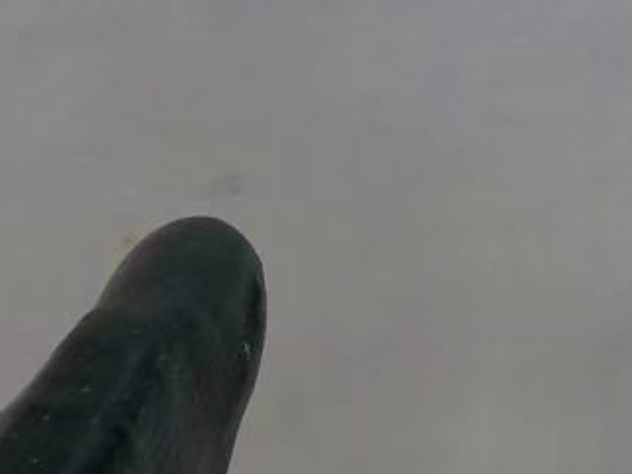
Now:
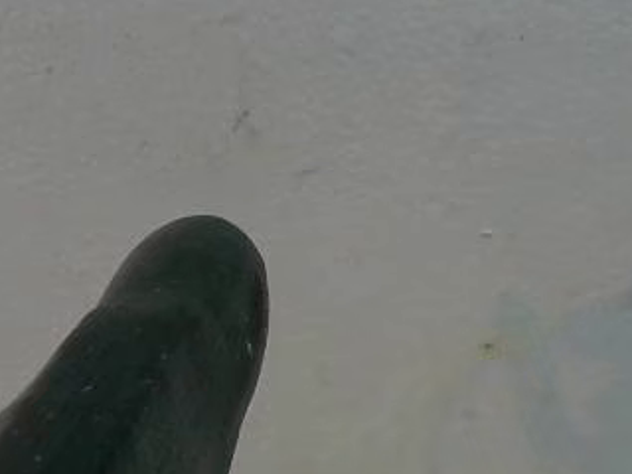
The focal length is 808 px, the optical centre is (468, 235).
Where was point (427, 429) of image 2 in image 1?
hidden
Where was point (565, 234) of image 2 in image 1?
[141, 152]
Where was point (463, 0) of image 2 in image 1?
out of view
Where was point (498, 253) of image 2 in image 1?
[100, 175]
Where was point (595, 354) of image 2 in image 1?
hidden
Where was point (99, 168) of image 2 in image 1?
out of view
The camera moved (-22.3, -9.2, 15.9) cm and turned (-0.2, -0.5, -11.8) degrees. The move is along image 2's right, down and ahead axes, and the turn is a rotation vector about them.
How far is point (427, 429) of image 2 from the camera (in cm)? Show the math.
Same point in image 1: hidden, so can't triangulate
Estimated depth: about 38.4 cm
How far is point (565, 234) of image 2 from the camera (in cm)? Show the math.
Same point in image 1: (141, 152)
Lens distortion: small
Without the rotation = (141, 152) rotated by (0.2, 0.5, 11.8) degrees = (173, 85)
Shift in x = 173 - 565 = -392 px
Pixels from centre = 173 - 468 = -295 px
Depth = (focal length * move right - pixels from centre * move ahead) / shift = (808 * (-22.3) - (-295) * 15.9) / (-392) = (-18018.4 - (-4690.5)) / (-392) = -13327.9 / (-392) = 34.0 cm
